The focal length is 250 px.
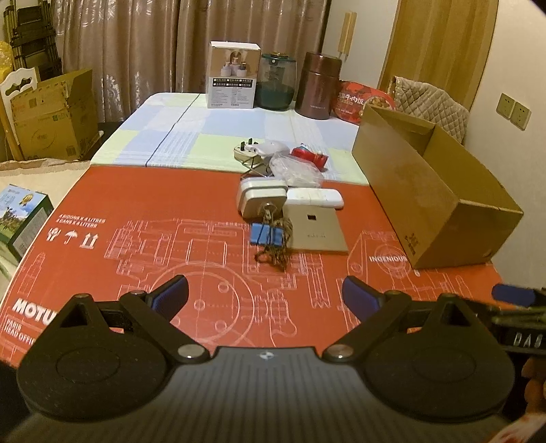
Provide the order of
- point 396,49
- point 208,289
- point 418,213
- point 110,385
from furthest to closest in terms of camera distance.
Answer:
point 396,49 > point 418,213 > point 208,289 > point 110,385

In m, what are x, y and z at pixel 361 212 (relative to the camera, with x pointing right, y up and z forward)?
(0.159, 0.006, 0.409)

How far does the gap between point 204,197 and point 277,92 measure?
1.467 ft

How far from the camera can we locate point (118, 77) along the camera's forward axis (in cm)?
130.7

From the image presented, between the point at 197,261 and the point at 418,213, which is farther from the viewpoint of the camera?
the point at 418,213

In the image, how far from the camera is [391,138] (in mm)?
384

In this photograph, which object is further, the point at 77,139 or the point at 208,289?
the point at 77,139

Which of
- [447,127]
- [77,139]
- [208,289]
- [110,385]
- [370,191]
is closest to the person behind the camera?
[110,385]

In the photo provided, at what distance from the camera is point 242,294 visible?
0.268 meters

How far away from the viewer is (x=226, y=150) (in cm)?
49.7

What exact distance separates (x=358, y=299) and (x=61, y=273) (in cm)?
32.2

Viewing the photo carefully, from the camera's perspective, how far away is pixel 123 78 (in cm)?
132.9

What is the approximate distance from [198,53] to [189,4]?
0.333 m

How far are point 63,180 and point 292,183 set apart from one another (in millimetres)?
913

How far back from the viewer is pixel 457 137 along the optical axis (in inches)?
31.35

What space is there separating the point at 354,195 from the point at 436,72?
2.428 feet

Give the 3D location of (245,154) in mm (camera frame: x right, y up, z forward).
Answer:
(-38, 114, 457)

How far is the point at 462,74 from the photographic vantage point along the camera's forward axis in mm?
677

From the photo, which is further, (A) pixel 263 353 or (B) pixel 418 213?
(B) pixel 418 213

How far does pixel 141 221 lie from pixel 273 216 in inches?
7.25

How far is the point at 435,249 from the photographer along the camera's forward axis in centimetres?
29.7

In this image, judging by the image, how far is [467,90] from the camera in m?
0.723

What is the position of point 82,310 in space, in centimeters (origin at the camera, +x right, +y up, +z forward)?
(-6.8, -3.5, 7.2)
